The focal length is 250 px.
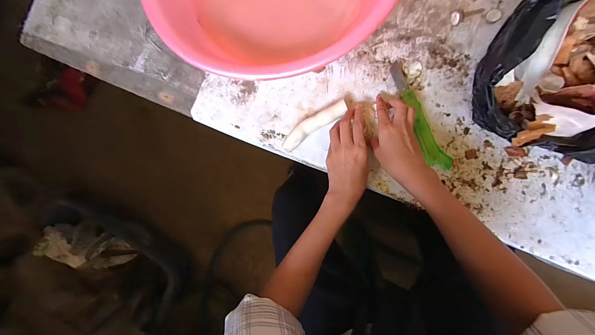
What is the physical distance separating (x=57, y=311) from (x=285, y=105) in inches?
52.84

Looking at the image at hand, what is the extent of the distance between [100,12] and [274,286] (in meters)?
0.652

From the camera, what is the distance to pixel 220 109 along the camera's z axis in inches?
19.16

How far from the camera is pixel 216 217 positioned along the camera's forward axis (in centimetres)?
108.7

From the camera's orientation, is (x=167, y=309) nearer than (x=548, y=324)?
No

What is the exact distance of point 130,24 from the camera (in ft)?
1.703

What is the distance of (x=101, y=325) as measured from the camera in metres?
0.917

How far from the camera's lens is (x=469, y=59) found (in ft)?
1.376

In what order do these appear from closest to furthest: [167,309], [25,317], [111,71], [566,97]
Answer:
[566,97]
[111,71]
[167,309]
[25,317]

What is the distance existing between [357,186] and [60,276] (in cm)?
142.0

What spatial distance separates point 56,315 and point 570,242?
5.375 feet

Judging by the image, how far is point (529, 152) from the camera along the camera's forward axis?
1.300ft

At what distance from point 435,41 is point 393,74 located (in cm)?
9.4

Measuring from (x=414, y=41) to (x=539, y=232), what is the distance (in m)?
0.371

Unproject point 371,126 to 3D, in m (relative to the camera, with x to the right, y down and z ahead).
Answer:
(0.126, -0.070, 0.426)

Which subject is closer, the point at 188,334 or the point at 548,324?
the point at 548,324

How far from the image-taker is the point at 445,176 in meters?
0.421

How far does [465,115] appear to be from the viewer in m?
0.415

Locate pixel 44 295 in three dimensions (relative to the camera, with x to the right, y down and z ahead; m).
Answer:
(-1.079, 0.546, 1.065)

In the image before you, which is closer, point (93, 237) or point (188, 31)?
point (188, 31)

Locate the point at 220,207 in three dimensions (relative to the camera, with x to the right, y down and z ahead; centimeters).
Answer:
(-33.6, 17.3, 109.2)

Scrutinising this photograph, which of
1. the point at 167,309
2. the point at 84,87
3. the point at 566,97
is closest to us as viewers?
the point at 566,97

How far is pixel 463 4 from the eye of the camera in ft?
1.388
